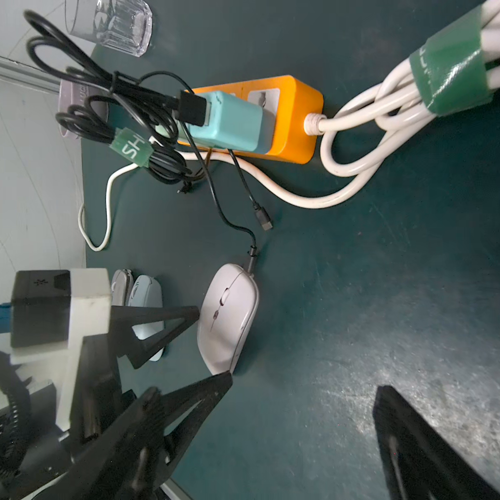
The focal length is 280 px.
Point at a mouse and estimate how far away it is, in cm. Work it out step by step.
Position in the image: (229, 308)
Endpoints: (207, 366), (243, 269)
Apparent span = √((243 − 207)² + (366 − 269)²) = 103 px
Real span ≈ 9.9 cm
Distance = focal length × real span / apparent span = 280 × 9.9 / 103 = 26.9 cm
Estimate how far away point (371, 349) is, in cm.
18.2
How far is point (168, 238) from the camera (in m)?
0.38
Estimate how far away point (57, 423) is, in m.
0.18
